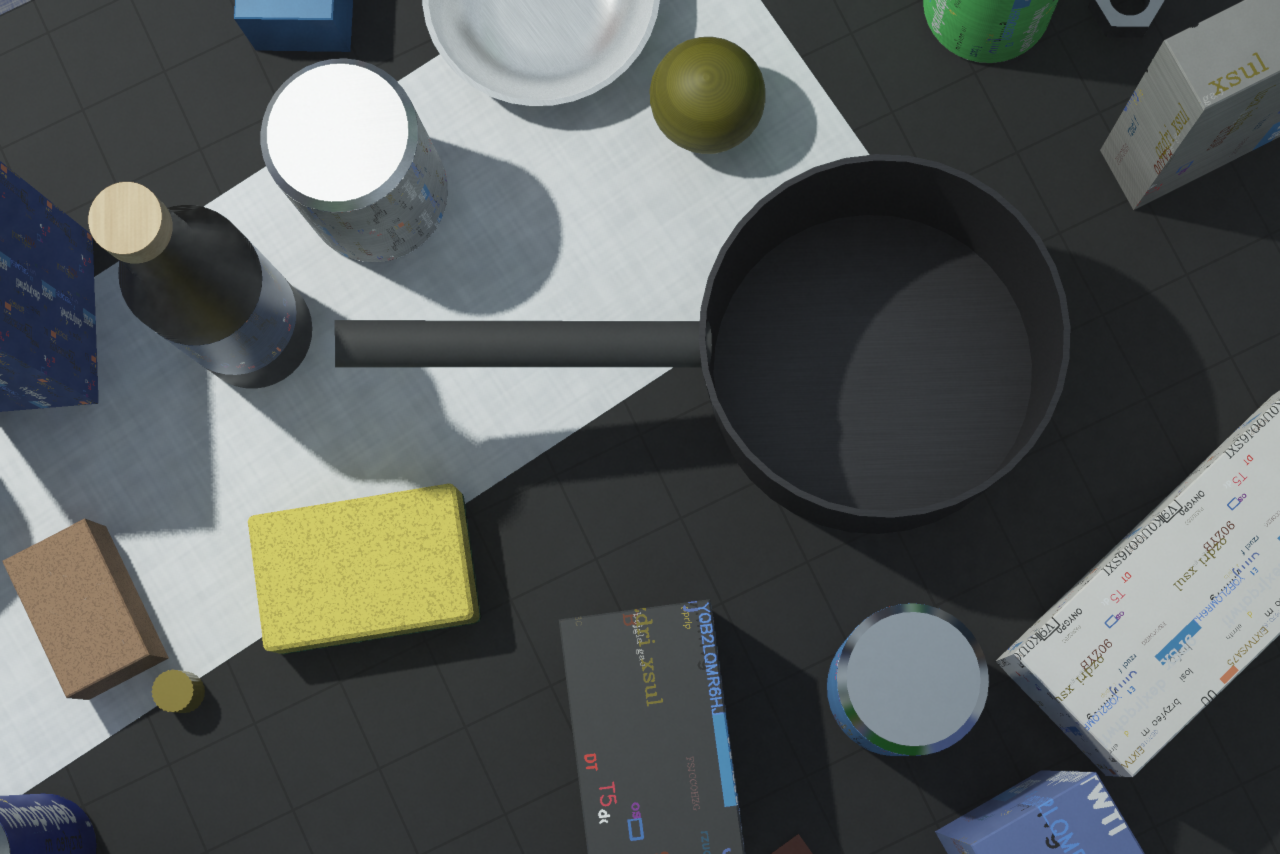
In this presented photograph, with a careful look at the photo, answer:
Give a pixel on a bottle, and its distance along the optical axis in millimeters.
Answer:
(203,286), 929 millimeters

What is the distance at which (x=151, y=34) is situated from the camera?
1.121 m

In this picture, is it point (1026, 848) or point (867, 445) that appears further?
point (867, 445)

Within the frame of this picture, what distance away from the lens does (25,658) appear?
107.3cm

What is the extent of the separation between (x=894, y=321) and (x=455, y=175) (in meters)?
0.237

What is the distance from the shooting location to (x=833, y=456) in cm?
106.5

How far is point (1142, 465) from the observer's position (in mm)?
1061

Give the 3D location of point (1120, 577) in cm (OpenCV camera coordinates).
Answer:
(22.0, 6.9, 97.9)

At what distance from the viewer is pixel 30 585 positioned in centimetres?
104.1

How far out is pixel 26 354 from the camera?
38.68 inches

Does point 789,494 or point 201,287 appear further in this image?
point 789,494

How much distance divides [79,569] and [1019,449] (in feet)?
1.495

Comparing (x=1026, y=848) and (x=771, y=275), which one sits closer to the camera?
(x=1026, y=848)

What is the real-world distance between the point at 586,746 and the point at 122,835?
251 mm

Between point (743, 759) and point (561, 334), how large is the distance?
0.768 feet

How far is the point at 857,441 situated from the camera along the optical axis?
1.066 metres

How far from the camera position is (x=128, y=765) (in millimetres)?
1063

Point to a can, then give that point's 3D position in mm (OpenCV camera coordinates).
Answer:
[355, 159], at (-132, -124, 991)

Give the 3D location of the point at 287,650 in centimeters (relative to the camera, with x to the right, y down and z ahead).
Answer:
(-17.2, 10.9, 104.6)
